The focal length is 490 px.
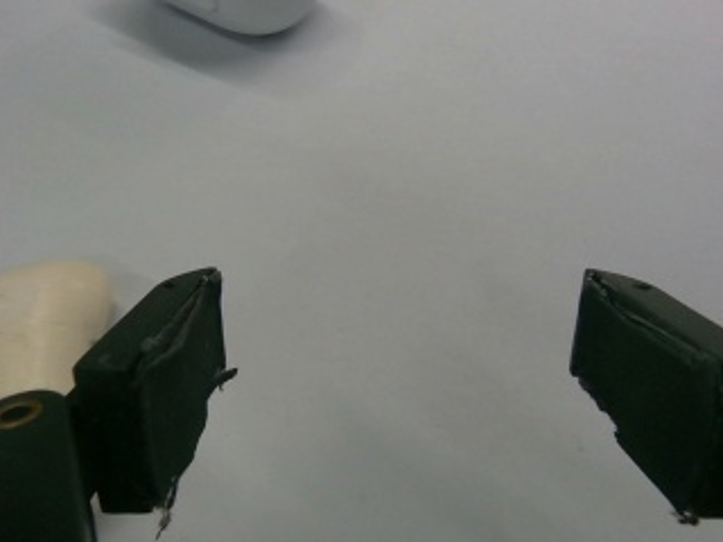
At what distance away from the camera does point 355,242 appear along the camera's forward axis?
20.8 cm

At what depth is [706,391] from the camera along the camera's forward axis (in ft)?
0.216

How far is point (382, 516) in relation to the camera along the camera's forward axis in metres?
0.153

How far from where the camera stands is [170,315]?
0.076 meters

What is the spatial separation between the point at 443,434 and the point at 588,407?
52mm

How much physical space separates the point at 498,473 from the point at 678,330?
0.346 ft

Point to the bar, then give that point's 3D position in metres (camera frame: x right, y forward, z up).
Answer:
[19,328], at (-0.106, 0.150, -0.018)

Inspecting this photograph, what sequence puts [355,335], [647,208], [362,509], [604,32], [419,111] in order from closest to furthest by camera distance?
[362,509] → [355,335] → [647,208] → [419,111] → [604,32]

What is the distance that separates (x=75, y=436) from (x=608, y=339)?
83 mm

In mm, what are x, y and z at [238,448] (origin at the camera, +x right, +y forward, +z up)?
(-41, 163, -59)

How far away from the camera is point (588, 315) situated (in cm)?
9.1

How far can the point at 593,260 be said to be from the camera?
0.204 metres

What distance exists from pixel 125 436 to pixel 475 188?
189 millimetres

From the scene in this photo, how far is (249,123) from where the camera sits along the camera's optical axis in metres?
0.245

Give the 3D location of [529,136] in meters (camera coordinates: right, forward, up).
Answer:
(0.083, 0.242, 0.066)

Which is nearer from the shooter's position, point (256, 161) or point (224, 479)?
point (224, 479)

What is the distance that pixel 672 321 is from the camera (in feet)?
0.244

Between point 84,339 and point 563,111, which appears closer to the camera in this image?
point 84,339
